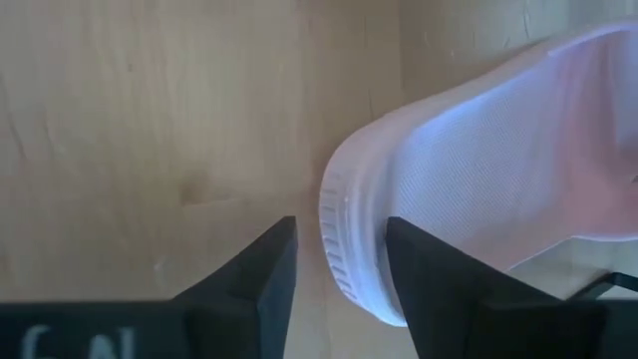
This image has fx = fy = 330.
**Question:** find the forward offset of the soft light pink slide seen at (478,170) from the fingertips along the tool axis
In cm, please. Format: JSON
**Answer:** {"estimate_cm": 4.5}

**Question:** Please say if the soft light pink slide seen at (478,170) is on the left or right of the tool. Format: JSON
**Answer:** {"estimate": "right"}

